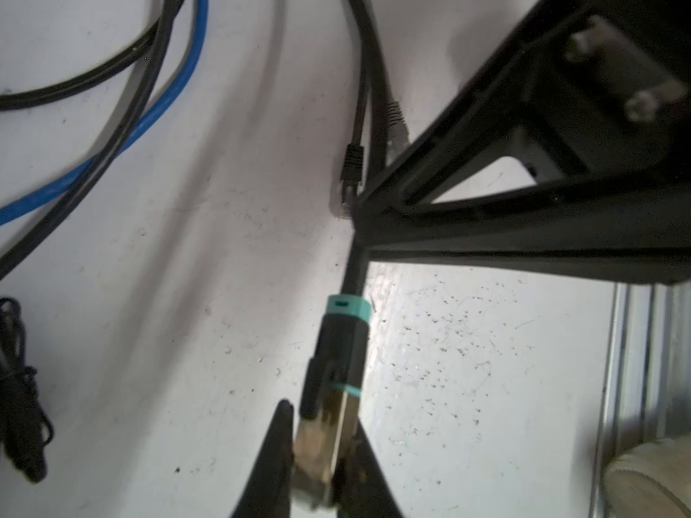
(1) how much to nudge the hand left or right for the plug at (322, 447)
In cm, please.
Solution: 0.3 cm to the right
